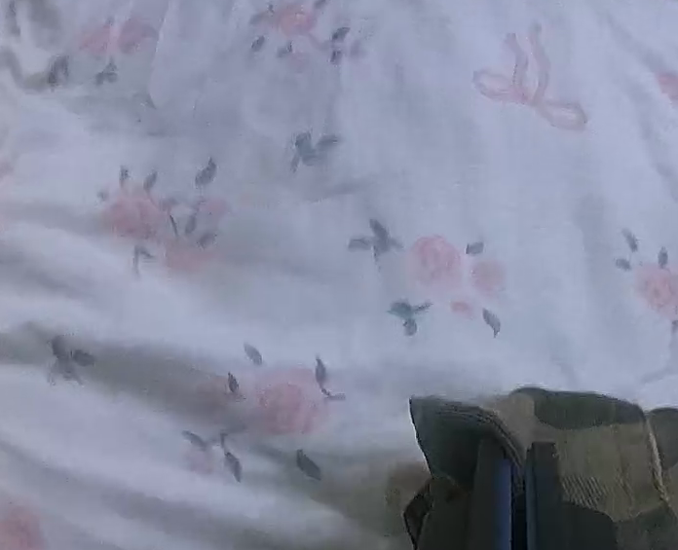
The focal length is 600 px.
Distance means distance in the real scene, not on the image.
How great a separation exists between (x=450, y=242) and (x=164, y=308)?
0.101 m

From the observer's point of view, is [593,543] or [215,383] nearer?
[593,543]

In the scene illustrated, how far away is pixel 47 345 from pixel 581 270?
0.192 metres

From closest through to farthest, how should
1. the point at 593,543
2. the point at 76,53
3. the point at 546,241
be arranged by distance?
1. the point at 593,543
2. the point at 546,241
3. the point at 76,53

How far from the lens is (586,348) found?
0.621 feet

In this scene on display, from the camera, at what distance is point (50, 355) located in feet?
0.626

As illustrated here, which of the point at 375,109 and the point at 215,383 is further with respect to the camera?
the point at 375,109

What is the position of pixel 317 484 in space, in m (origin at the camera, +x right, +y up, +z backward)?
(-0.009, -0.062, -0.174)

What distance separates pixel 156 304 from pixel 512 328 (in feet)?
0.398

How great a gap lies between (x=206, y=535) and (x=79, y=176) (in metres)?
0.142

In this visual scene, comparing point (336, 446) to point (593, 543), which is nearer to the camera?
point (593, 543)

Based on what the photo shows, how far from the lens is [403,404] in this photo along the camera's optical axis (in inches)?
7.22

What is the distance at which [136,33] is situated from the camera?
0.830 ft

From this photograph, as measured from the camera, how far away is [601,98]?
0.771 ft

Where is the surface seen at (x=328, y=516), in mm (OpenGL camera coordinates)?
(-6, -71, -170)

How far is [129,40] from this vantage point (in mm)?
252

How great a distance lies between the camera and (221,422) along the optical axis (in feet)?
0.598

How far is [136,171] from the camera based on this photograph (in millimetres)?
223

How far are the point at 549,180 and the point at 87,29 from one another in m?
0.224

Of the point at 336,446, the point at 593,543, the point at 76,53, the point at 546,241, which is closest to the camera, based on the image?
the point at 593,543

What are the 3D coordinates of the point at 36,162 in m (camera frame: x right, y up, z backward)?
(-0.130, 0.047, -0.226)

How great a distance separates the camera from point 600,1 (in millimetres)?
262

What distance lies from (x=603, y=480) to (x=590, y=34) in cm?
22.5
